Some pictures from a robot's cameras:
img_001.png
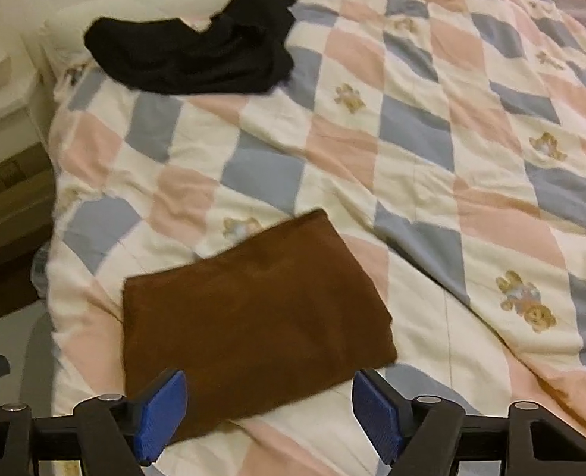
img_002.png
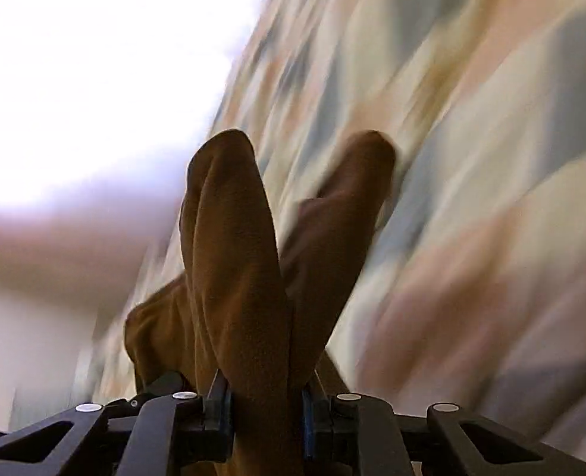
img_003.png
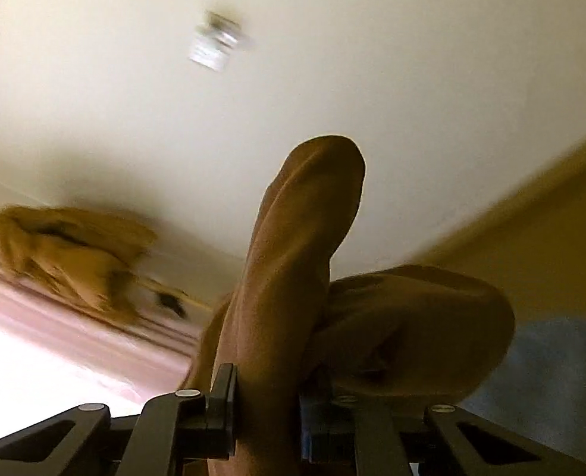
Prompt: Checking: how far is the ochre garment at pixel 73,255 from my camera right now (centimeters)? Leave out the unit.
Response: 166.7

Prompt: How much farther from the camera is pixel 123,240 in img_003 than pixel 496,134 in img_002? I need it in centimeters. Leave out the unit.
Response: 150.1

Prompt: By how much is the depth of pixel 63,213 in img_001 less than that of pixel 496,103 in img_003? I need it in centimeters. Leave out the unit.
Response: 37.0

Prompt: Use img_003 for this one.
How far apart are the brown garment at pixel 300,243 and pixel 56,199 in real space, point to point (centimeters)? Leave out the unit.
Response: 211.1

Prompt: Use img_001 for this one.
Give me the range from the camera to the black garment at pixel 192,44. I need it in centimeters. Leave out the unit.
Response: 88.7

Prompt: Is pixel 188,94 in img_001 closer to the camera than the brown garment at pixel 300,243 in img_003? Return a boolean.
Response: false

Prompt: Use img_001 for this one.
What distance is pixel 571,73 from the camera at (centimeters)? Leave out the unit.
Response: 82.5

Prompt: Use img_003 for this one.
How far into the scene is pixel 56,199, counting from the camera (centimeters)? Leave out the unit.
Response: 190.1

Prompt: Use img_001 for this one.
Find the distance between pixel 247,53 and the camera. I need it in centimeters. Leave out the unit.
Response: 85.8

